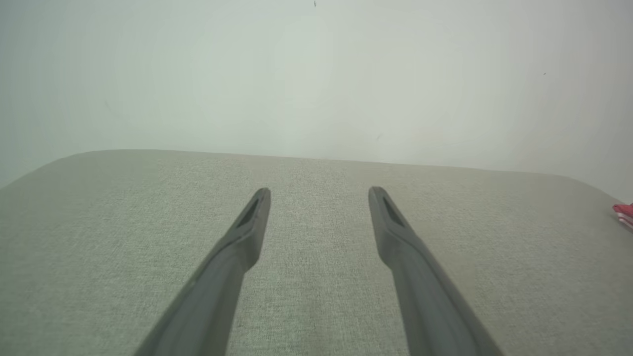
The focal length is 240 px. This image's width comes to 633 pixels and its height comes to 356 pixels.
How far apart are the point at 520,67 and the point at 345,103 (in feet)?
1.38

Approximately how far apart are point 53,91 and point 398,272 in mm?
678

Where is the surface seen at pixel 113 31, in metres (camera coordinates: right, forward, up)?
(-0.361, 0.403, 0.278)

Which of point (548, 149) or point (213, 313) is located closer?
point (213, 313)

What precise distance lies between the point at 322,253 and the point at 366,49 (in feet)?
1.43

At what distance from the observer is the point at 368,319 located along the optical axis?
0.17 meters

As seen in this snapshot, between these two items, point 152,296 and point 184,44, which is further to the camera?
point 184,44

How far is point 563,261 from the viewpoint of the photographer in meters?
0.24

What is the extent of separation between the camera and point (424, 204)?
0.30 meters

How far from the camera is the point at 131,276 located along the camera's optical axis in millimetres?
178

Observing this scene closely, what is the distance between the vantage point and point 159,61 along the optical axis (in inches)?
17.21

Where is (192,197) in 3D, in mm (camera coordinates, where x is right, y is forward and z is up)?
(-139, 267, -11)

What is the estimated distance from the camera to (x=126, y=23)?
1.316ft

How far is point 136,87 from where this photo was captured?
45.3 centimetres

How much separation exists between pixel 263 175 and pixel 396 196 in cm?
18.0

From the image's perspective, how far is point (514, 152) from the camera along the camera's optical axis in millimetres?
647
